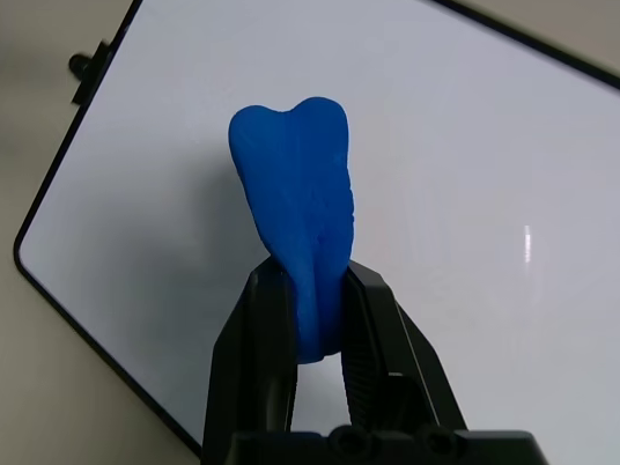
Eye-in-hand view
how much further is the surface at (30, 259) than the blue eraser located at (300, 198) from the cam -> The gap is 11.8cm.
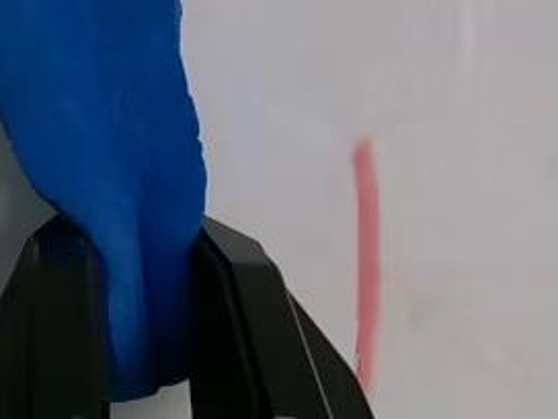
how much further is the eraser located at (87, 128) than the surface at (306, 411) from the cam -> The gap is 2.7cm.
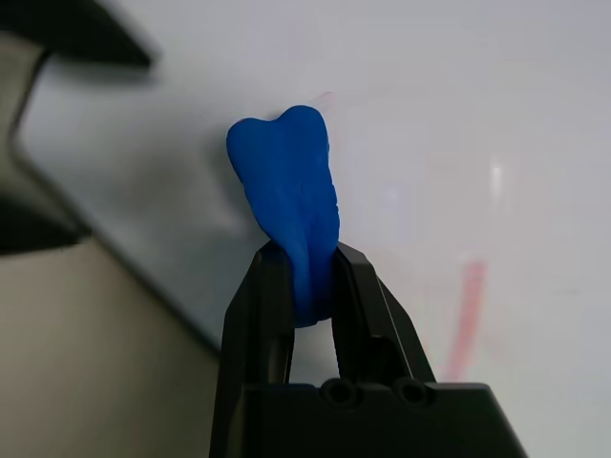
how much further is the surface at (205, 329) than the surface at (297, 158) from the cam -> The gap is 4.7cm.
